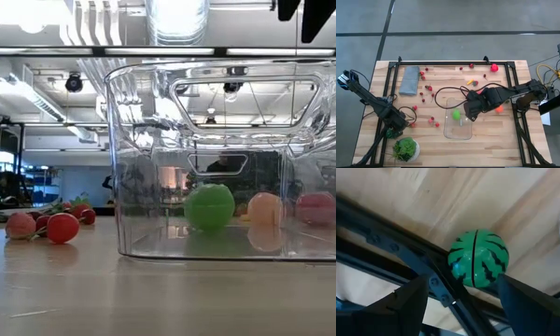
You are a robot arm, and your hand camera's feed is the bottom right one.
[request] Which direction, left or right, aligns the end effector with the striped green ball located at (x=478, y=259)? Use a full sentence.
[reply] To reach the striped green ball located at (x=478, y=259), the hand has to go right.
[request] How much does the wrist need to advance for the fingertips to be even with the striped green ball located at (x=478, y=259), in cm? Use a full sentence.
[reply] The approach depth from the fingertips to the striped green ball located at (x=478, y=259) is about 3 cm.
